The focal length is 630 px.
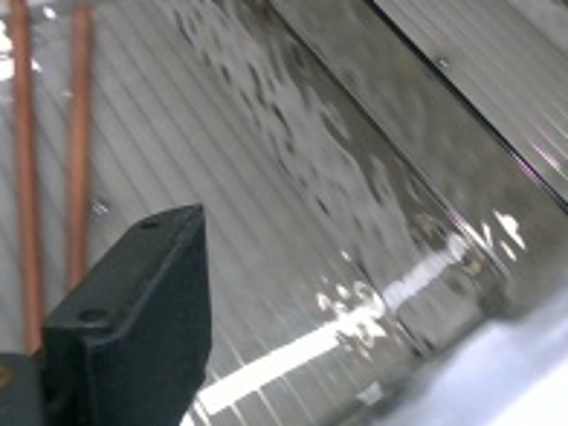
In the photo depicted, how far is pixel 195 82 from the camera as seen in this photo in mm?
301

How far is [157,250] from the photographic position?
3.46 inches

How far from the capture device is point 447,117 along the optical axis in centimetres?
21.8

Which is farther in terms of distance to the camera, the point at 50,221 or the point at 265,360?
the point at 50,221

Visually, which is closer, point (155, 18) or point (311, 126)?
point (311, 126)

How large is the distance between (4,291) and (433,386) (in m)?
0.161

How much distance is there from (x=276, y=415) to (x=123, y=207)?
0.341 ft

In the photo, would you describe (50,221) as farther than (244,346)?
Yes

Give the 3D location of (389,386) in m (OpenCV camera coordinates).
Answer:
(0.027, 0.044, 0.160)

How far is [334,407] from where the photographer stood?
224 millimetres

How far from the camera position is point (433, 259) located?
201mm

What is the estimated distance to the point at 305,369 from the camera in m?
0.230

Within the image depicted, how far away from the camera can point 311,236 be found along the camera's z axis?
261mm

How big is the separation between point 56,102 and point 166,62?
2.11 inches

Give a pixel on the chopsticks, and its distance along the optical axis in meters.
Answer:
(82, 131), 0.273 meters

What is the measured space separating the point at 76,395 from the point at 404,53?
7.25 inches

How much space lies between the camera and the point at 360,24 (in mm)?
241

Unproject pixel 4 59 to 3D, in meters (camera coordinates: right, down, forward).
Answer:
(-0.126, -0.070, 0.299)
